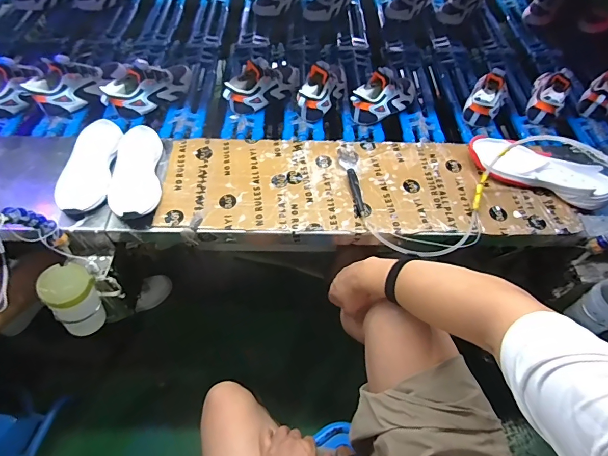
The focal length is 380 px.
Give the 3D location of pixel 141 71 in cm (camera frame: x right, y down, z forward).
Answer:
(-34.5, -33.5, 81.7)

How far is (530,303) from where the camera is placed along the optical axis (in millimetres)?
373

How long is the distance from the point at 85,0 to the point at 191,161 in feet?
2.310

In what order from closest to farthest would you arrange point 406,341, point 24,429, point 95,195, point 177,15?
point 406,341, point 95,195, point 24,429, point 177,15

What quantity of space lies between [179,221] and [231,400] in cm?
31.6

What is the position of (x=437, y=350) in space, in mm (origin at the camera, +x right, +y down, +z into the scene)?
(178, 164, 508)

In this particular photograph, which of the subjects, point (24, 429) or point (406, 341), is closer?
point (406, 341)

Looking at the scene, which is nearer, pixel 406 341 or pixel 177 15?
pixel 406 341

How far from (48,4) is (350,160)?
97.2cm

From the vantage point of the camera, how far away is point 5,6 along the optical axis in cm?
108.1

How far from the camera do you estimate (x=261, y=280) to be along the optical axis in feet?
4.007

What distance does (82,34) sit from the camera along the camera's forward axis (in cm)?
111.3

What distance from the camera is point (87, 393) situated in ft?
3.462

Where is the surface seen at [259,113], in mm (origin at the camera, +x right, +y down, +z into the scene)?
(-102, -266, 883)

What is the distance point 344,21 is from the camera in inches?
43.81

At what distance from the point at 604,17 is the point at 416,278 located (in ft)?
3.388

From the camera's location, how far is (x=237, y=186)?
72.7cm

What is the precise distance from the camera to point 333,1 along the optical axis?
106.7 cm

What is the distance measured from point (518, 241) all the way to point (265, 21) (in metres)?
0.888

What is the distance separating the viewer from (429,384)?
19.00 inches

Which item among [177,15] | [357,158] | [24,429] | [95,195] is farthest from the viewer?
[177,15]

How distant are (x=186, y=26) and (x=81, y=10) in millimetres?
287

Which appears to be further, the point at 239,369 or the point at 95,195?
the point at 239,369
